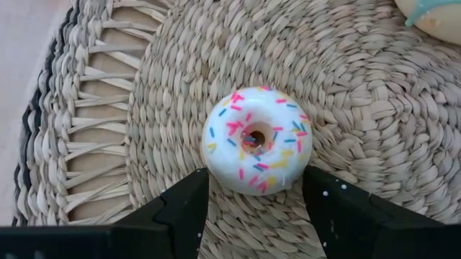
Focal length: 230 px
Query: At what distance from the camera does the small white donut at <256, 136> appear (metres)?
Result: 0.100m
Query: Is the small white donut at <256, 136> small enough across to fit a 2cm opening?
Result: nope
